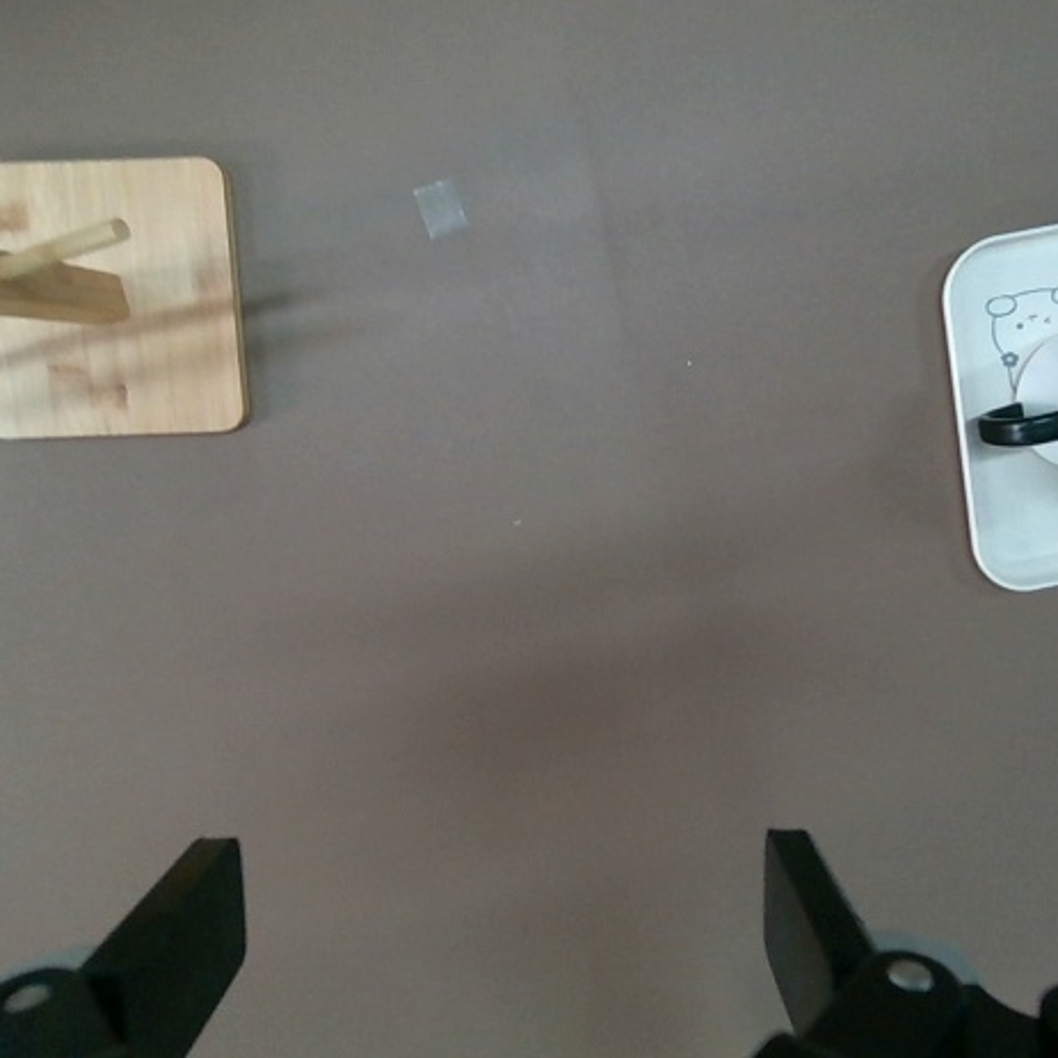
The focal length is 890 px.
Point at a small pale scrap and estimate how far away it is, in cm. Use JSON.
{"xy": [437, 199], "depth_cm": 52.5}
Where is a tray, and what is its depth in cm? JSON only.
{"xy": [1047, 526], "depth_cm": 55.6}
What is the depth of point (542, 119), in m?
0.518
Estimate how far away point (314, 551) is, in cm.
55.7
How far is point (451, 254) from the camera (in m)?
0.530
